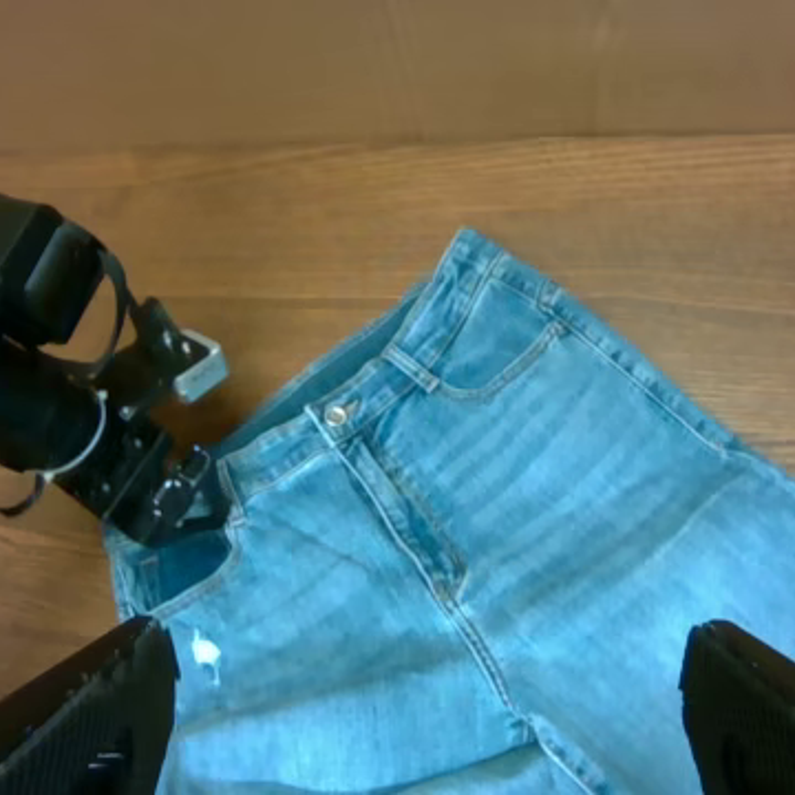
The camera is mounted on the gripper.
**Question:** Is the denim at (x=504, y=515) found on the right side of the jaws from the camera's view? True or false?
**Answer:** True

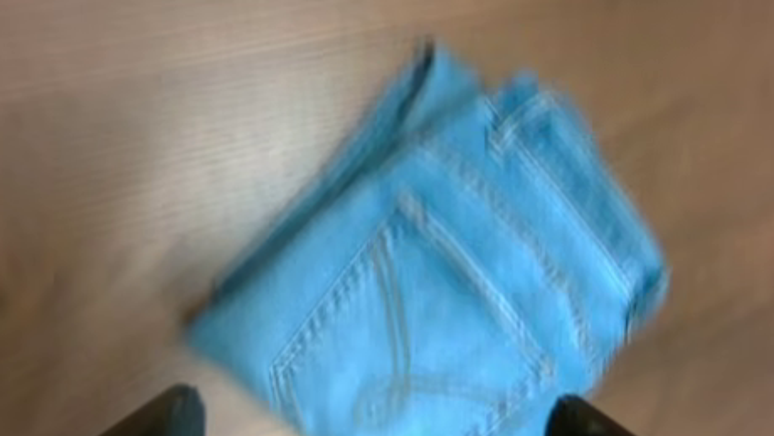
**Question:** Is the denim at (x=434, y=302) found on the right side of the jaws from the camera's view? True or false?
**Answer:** True

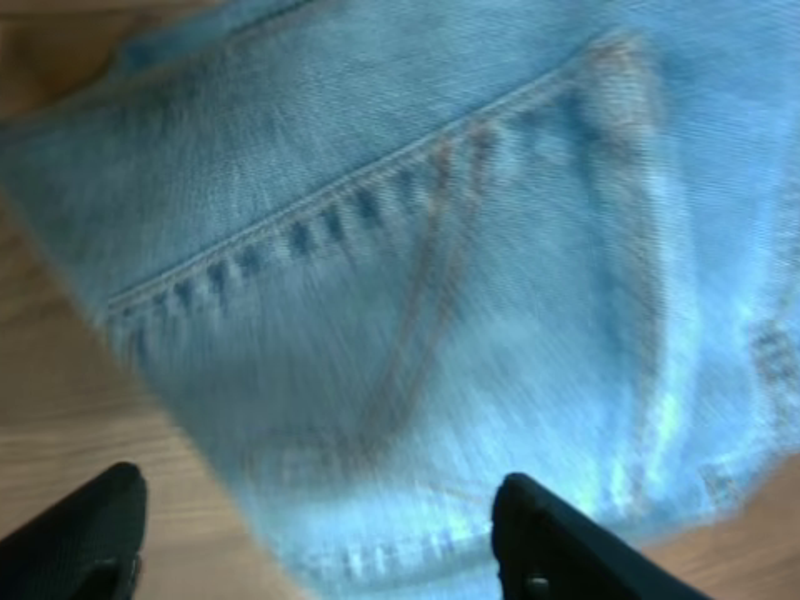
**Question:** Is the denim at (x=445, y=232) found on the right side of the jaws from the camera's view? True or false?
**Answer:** True

